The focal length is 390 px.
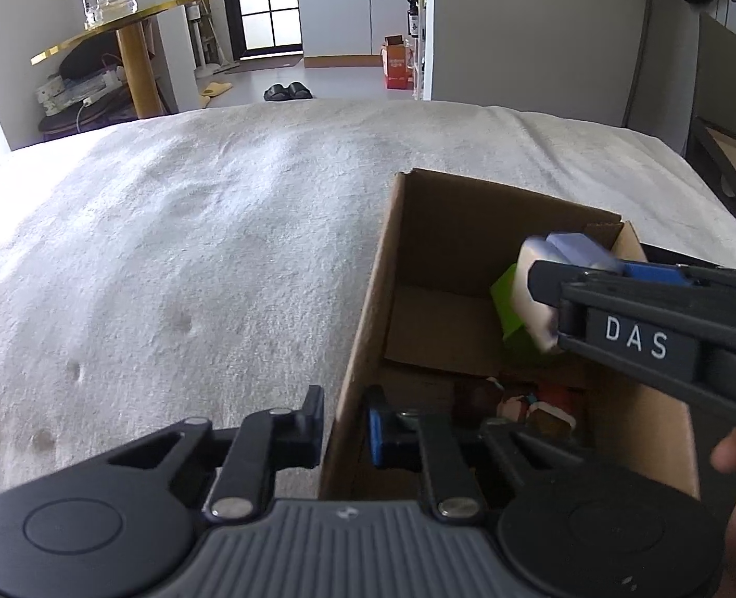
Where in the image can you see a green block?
(507, 304)

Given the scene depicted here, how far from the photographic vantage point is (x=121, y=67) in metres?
1.055

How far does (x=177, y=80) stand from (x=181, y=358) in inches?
66.97

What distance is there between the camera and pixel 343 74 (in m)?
2.211

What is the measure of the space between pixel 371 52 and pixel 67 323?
8.817ft

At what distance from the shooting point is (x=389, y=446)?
0.093m

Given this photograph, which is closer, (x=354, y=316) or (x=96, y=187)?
(x=354, y=316)

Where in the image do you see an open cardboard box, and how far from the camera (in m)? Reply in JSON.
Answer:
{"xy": [455, 190], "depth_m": 0.219}

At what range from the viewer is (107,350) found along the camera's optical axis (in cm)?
25.2

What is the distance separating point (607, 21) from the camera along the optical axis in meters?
1.020

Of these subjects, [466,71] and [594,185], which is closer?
[594,185]

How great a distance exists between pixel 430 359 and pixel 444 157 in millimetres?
324

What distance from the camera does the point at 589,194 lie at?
0.416 meters

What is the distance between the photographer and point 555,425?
0.178m

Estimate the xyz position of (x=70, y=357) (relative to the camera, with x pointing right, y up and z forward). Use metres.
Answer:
(-0.246, -0.049, 0.248)

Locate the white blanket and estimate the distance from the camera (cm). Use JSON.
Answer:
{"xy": [195, 242], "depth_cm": 34.2}

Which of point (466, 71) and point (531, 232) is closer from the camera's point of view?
point (531, 232)

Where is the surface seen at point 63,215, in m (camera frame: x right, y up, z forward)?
(-0.426, 0.120, 0.410)

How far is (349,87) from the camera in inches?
79.62

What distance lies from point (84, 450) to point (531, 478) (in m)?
0.273

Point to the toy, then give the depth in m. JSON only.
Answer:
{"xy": [565, 247], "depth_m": 0.153}
